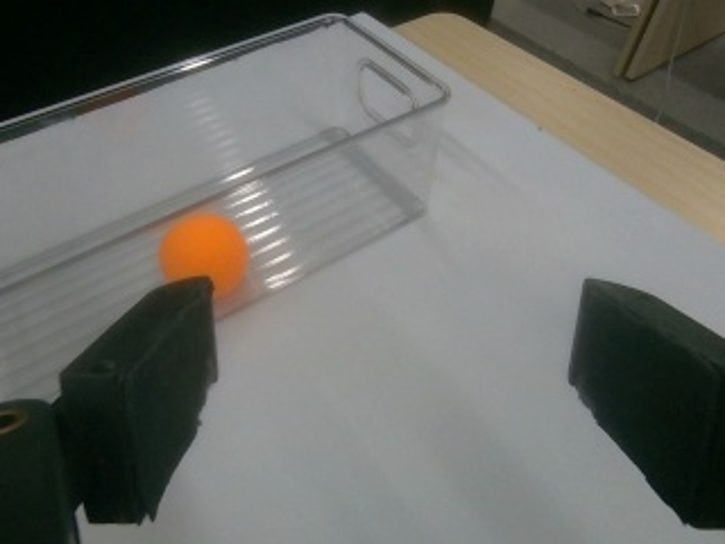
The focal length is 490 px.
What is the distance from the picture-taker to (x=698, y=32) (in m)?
1.592

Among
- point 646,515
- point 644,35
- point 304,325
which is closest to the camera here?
point 646,515

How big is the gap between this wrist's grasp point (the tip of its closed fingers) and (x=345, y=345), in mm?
121

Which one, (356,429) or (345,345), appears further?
(345,345)

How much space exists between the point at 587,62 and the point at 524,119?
1547 mm

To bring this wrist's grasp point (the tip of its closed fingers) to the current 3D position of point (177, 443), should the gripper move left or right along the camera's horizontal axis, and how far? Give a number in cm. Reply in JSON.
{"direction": "left", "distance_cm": 3.5}

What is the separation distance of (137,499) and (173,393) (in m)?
0.015

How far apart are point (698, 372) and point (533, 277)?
7.51 inches

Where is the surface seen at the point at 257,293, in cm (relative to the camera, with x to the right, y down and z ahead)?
(-5.2, 1.1, 24.2)

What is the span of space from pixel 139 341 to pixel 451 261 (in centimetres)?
20.7

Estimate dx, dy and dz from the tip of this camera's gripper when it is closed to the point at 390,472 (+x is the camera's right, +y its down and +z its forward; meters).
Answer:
(0.006, 0.073, 0.083)

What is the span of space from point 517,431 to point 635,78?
66.55 inches

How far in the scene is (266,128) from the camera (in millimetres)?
293

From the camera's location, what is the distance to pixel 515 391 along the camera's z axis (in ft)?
0.712

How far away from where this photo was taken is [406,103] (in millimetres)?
260

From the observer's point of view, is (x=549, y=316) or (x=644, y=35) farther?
(x=644, y=35)

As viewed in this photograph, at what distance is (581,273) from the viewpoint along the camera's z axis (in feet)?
0.844

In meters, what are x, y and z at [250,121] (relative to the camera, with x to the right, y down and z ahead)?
(-0.065, -0.087, 0.283)

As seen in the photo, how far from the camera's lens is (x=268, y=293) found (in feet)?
0.804

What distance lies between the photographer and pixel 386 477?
194 mm

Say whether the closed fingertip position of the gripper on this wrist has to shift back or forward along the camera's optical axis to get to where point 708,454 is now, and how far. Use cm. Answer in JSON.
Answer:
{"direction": "back", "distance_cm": 4.4}

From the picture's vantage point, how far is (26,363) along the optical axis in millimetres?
197

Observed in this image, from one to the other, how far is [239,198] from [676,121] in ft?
5.275

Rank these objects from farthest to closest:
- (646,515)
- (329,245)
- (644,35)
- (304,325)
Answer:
(644,35) → (329,245) → (304,325) → (646,515)

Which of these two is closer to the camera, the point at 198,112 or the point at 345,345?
the point at 345,345

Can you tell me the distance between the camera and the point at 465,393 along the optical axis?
216mm

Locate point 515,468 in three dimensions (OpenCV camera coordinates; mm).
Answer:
(61, 78, 197)
